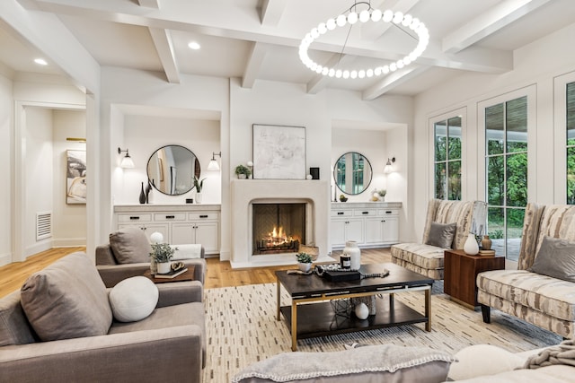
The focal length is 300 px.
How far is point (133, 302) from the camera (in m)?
1.754
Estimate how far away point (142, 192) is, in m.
5.137
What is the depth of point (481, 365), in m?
0.777
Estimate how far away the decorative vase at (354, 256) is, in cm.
264.1
